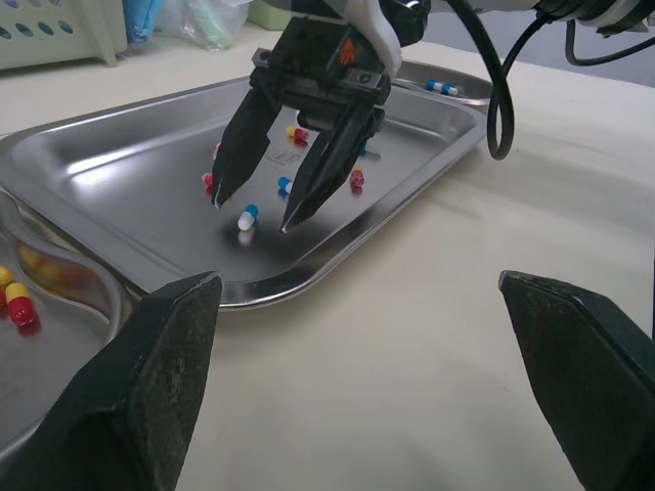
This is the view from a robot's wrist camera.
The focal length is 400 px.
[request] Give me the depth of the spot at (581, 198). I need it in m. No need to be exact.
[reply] 0.28m
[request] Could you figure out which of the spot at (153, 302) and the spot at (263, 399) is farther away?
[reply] the spot at (263, 399)
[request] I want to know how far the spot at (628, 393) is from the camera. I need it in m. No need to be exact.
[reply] 0.06m
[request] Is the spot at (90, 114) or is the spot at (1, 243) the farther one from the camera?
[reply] the spot at (90, 114)
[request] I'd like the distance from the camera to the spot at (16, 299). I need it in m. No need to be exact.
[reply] 0.16m
